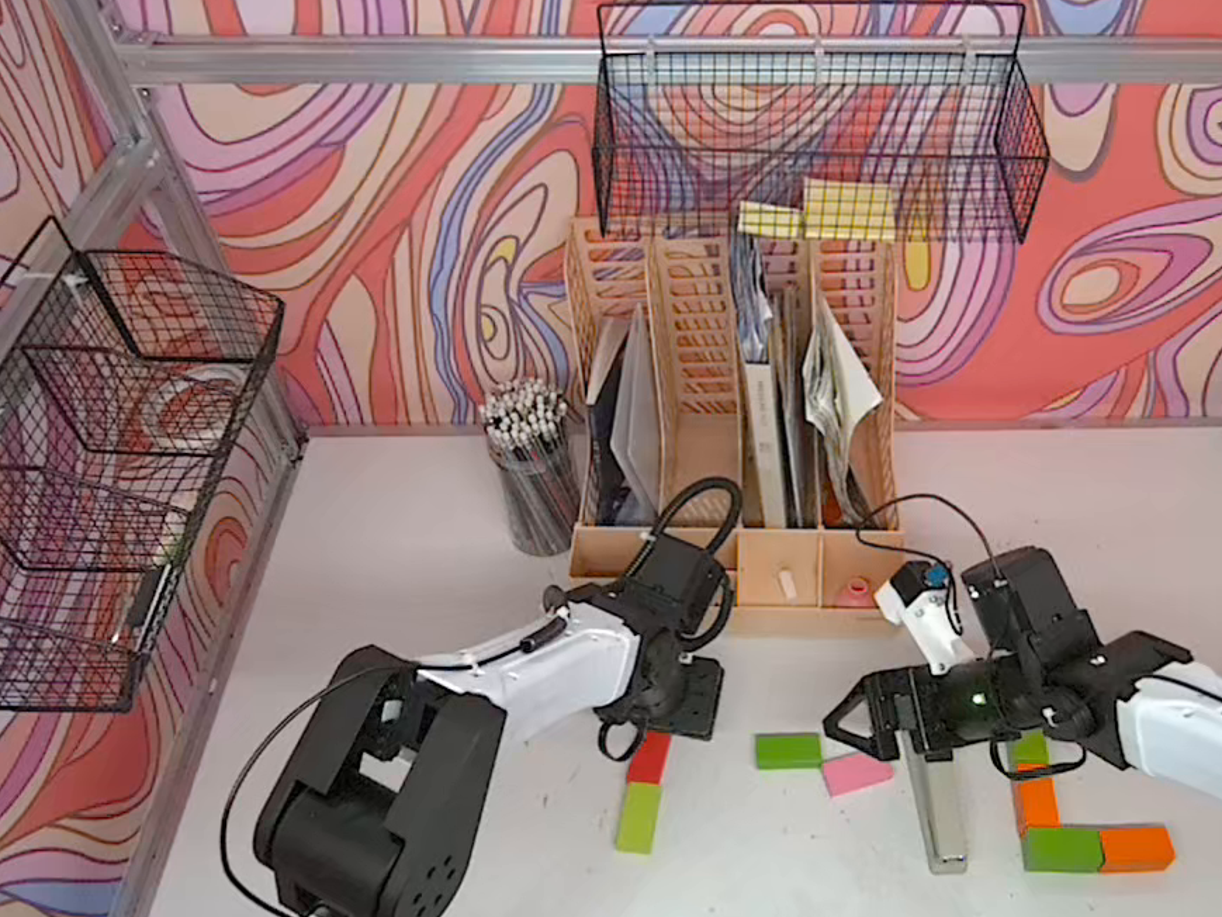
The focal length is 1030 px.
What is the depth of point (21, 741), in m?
0.817
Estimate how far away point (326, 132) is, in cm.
97.7
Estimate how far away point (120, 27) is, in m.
0.881
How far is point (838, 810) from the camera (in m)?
0.929
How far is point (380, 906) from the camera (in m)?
0.496
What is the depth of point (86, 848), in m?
0.885
